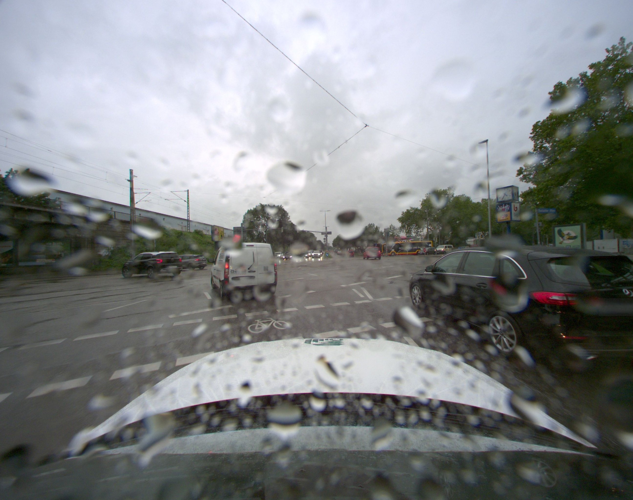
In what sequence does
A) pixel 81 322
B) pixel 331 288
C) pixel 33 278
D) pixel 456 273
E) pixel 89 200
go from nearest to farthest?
pixel 456 273
pixel 81 322
pixel 331 288
pixel 33 278
pixel 89 200

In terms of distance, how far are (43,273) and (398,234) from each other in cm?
6512

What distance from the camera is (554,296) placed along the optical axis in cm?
265

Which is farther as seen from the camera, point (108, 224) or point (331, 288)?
point (108, 224)

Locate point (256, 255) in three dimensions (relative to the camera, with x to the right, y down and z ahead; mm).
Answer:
(-1950, 196, 7177)

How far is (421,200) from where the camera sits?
6466cm

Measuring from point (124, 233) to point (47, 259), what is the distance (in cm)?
791

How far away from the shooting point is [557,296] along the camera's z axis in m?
2.63

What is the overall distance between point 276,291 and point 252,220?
52.6 m

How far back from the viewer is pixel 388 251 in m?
55.4

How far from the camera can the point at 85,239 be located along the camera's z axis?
2695 cm

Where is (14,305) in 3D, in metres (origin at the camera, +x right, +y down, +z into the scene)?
(-10.13, 1.86, 7.82)

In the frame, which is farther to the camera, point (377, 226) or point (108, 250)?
point (377, 226)

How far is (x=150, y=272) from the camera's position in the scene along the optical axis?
14.4m

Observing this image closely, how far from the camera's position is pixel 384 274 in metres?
13.1

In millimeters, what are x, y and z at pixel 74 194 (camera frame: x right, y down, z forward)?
(-52213, -11355, 50155)

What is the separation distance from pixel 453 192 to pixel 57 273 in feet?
249

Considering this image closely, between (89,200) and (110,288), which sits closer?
(110,288)

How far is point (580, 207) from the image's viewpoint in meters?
20.5

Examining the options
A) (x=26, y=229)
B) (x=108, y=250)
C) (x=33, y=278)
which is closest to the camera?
(x=33, y=278)

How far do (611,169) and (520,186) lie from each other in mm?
10067

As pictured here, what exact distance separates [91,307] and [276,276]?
5.49m

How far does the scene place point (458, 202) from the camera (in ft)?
191
